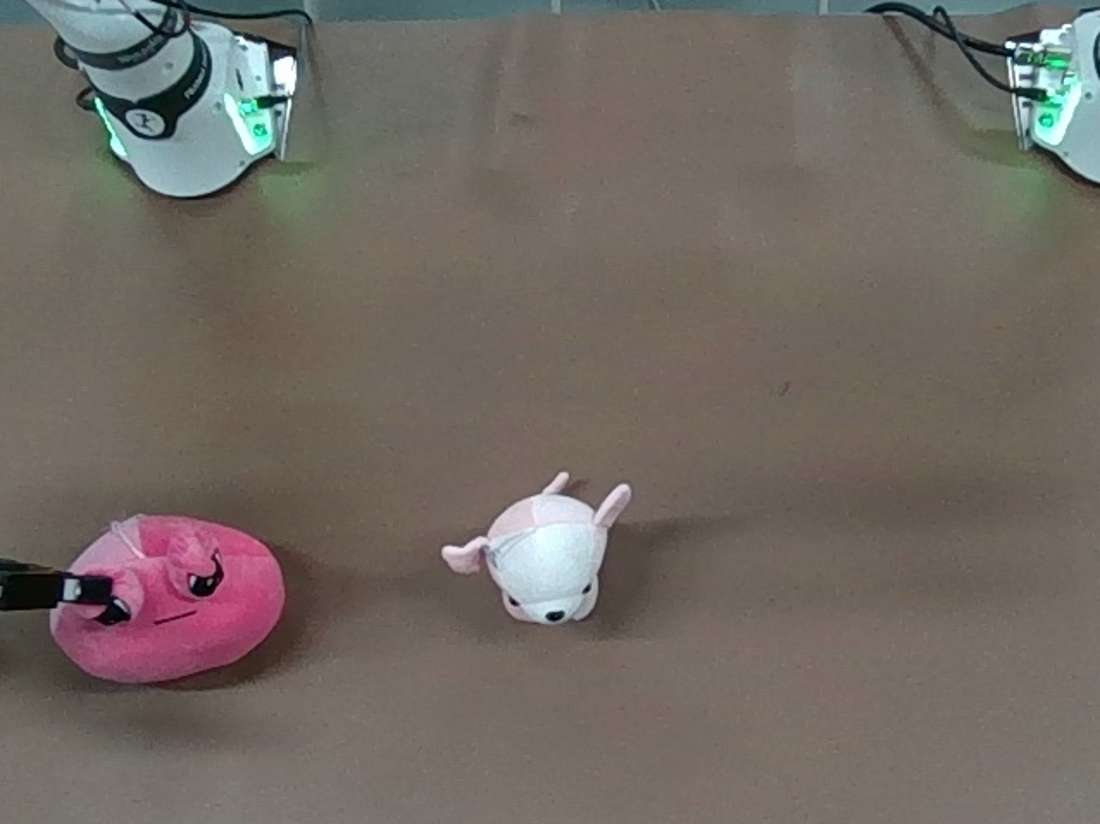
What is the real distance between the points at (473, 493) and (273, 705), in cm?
28.3
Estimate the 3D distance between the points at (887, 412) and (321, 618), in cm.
61.2
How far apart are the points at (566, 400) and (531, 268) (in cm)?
17.0
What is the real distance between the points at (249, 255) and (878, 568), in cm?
77.0
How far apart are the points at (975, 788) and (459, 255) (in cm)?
77.6
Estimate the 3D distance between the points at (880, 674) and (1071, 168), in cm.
63.8
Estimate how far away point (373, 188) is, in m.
1.294
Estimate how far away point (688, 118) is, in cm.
131.1
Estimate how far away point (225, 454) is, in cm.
118.4
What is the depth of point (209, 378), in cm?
121.4
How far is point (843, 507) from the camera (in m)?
1.149
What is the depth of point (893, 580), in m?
1.115
